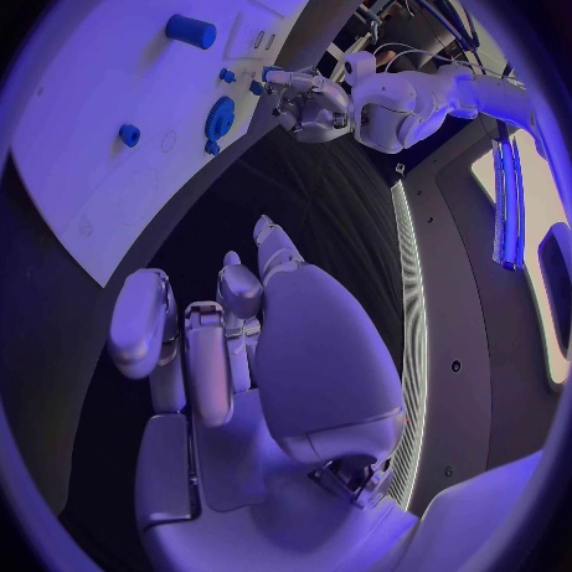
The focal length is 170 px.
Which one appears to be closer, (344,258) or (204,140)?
(204,140)

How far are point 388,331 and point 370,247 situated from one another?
526 mm

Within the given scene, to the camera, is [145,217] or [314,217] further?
[314,217]

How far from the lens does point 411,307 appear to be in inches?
52.41

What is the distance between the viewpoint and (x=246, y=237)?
1.933 feet

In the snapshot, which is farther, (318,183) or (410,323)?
(410,323)

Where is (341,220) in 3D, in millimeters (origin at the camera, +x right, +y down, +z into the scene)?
(371, -348, 1045)

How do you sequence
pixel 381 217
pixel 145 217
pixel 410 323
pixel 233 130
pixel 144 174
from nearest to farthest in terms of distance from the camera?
pixel 144 174
pixel 145 217
pixel 233 130
pixel 410 323
pixel 381 217

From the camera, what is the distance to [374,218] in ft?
4.78

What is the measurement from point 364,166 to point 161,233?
2.49 meters

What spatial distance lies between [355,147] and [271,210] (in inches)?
91.47

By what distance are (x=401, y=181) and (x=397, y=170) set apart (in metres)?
0.18

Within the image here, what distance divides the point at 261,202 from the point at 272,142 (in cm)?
46.4

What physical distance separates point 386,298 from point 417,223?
4.548 feet

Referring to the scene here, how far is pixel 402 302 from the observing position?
4.391 ft

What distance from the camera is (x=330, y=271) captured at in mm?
829

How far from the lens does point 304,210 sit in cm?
84.0

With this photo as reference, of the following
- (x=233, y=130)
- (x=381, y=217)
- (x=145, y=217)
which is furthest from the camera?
(x=381, y=217)

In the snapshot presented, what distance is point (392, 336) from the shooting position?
1079mm

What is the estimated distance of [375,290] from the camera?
1065 millimetres

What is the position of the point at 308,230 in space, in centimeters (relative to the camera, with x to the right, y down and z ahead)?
(11.2, -22.3, 81.3)

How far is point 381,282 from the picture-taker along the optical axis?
115.9cm

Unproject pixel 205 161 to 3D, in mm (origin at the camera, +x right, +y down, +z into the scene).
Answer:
(-140, -177, 244)
